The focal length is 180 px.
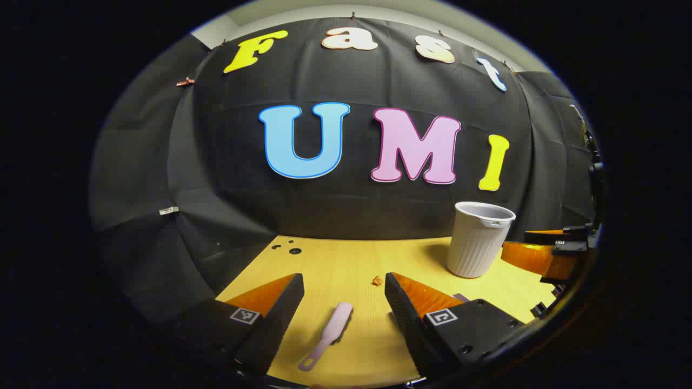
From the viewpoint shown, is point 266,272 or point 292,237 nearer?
point 266,272

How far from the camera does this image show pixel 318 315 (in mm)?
333

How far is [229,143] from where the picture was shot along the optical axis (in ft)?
1.756

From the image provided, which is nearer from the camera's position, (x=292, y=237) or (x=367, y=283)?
(x=367, y=283)

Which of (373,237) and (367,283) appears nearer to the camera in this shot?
(367,283)

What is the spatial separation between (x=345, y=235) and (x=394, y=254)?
0.218 meters

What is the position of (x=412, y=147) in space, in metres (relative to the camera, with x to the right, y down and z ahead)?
(0.236, -0.200, 0.549)

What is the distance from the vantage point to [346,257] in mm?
611

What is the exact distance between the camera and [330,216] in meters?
0.664

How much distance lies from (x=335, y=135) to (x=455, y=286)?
68.1 centimetres

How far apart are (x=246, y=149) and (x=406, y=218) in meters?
0.695

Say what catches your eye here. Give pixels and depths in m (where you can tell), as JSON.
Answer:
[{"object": "bin", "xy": [478, 237], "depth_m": 0.366}, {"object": "small pale pink broom", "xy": [328, 334]}, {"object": "small orange scrap", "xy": [376, 280], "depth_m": 0.471}, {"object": "yellow desktop", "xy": [346, 259], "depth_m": 0.600}]

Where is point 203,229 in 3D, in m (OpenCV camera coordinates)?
(-0.608, 0.152, 0.547)

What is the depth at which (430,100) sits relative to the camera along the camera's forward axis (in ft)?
1.589

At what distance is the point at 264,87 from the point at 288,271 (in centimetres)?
75.6

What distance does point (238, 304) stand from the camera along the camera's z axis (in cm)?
7.4

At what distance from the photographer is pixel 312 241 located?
0.734m

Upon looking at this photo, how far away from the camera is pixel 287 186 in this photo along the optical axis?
613 mm
